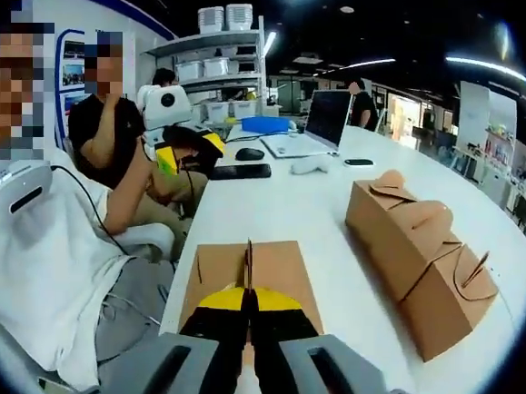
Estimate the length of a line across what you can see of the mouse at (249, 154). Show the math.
Real size ≈ 9.4 cm
Endpoints: (236, 154), (263, 154)
Size in the image = 263 − 236 = 27 px
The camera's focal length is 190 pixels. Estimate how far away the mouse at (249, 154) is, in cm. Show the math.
Distance = focal length × real size ÷ size in the image = 190 × 9.4 ÷ 27 = 66.1 cm
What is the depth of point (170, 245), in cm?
45.9
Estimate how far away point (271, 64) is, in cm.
486.6
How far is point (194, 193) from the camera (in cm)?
96.0
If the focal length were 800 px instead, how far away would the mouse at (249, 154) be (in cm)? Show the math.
Distance = focal length × real size ÷ size in the image = 800 × 9.4 ÷ 27 = 278.5 cm
